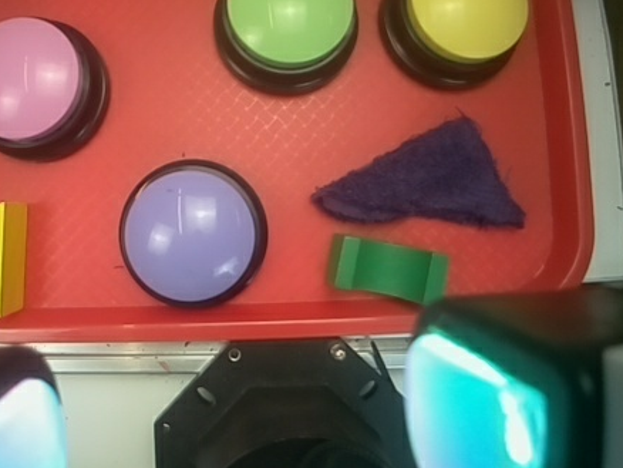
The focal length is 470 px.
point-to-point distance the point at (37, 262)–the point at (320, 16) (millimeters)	225
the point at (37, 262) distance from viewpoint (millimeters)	270
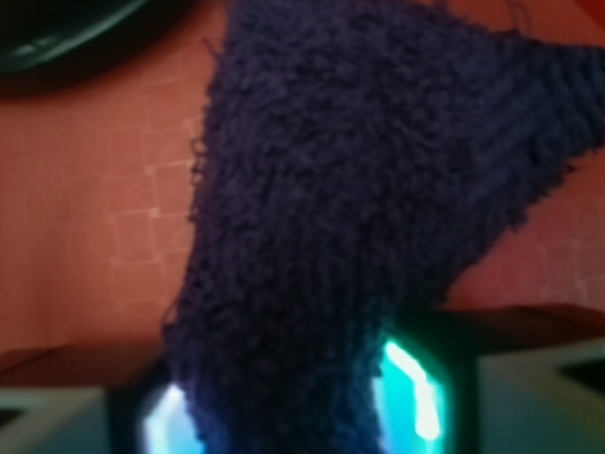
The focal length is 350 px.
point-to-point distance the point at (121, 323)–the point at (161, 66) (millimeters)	56
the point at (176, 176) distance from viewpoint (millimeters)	72
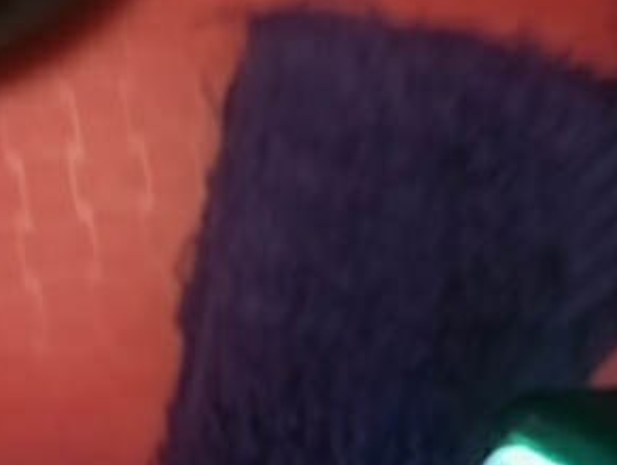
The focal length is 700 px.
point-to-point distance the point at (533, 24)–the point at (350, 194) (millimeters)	38
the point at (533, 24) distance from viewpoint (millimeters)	103
